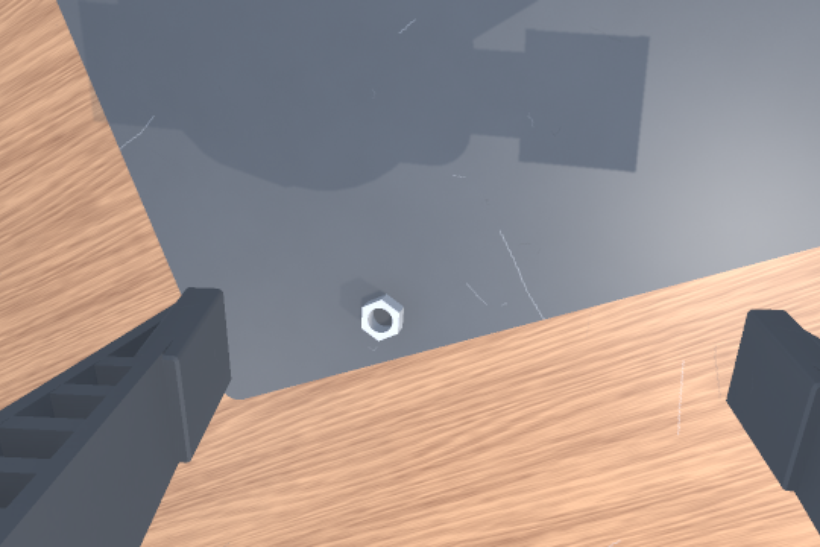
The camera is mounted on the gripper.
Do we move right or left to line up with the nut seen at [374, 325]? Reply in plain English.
Left, I think.

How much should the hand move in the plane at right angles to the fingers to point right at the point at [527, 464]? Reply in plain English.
Shift it 1.3 in to the right and 5.3 in down.

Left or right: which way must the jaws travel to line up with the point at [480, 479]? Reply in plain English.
That's right.

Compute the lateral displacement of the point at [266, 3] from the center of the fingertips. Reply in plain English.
Estimate: 3.0 in to the left.

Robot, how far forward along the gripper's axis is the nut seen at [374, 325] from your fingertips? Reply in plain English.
About 5.9 in.

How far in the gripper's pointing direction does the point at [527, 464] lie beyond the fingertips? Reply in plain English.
I'd say 5.2 in.

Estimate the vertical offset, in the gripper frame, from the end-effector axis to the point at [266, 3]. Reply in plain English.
Target offset 2.0 in up.

